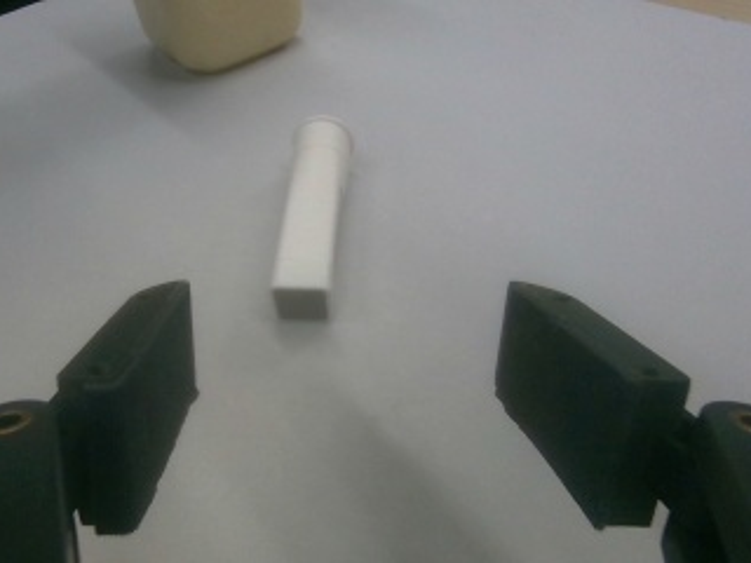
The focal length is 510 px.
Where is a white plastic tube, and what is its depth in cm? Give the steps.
Pixel: (308, 240)
Edges: (286, 215), (337, 222)
Span in pixels = sqrt((337 - 286)**2 + (222 - 215)**2) = 51 px
Actual span ~ 1.8 cm
Depth = focal length * actual span / span in pixels = 510 * 1.8 / 51 = 18.0 cm
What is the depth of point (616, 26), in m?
0.291
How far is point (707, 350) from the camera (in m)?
0.154
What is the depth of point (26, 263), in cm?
20.8
